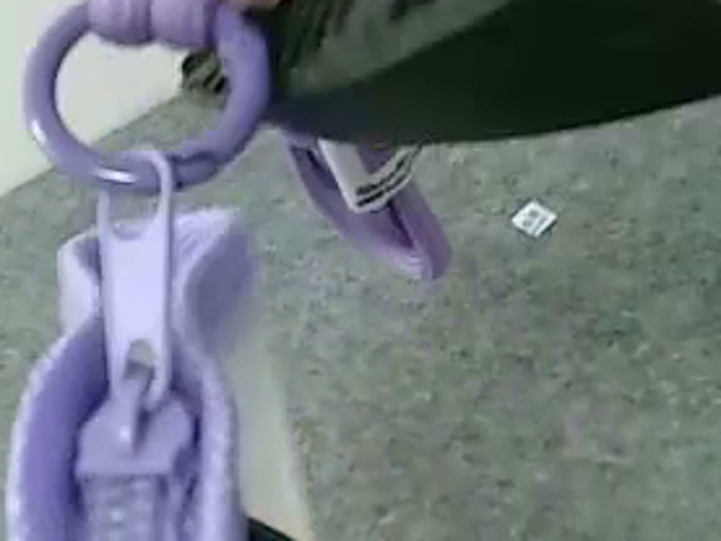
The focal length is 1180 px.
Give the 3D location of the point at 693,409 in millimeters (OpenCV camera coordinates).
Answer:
(98, 42, 366)

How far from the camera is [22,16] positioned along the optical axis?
0.500m

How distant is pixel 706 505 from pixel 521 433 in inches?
2.12

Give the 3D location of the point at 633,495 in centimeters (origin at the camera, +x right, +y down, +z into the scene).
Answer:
(7.8, 6.5, 35.1)

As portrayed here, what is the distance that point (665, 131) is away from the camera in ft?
1.397

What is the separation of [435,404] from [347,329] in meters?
0.038

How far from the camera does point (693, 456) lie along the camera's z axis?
358mm

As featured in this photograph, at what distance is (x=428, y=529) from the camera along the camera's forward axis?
34.5 centimetres

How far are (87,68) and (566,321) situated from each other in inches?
8.18

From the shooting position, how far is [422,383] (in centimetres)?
37.1

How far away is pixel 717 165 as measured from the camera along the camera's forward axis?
0.417 m

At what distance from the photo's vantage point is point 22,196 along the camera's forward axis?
412 millimetres

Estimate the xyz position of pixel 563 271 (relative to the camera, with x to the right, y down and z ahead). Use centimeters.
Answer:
(6.4, 0.1, 39.3)

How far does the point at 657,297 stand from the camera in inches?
15.28

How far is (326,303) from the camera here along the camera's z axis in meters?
0.387

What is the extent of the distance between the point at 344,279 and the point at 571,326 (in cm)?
7.3
